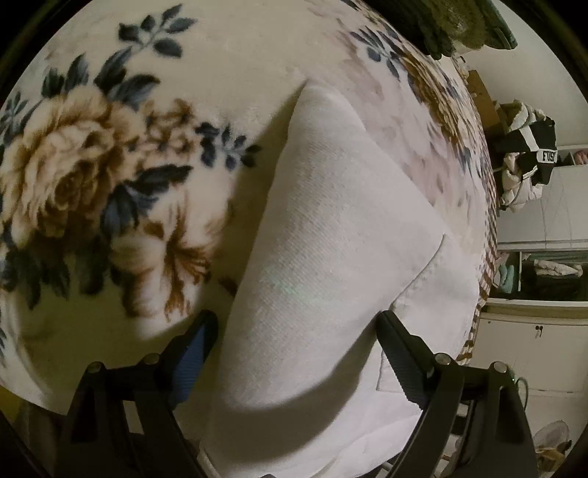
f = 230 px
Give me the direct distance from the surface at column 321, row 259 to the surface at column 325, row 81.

They're about 13.1 cm apart.

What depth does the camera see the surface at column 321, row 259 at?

9.5 cm.

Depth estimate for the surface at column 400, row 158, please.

The camera is 17.2 cm from the surface at column 400, row 158.

